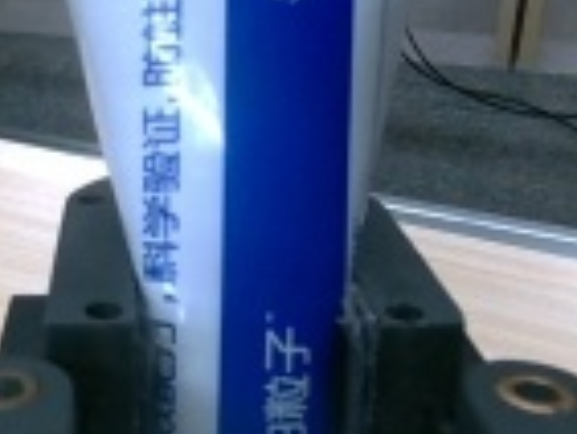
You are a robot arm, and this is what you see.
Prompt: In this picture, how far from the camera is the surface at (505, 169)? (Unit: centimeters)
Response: Approx. 141.6 centimeters

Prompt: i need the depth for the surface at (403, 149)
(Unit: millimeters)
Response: Approx. 1457 millimeters

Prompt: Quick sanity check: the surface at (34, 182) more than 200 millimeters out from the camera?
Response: Yes

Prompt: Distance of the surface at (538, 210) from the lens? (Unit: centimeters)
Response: Approx. 135.6 centimeters

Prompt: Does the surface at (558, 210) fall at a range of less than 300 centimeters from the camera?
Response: Yes

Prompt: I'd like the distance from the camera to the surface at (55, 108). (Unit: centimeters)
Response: Approx. 156.3 centimeters

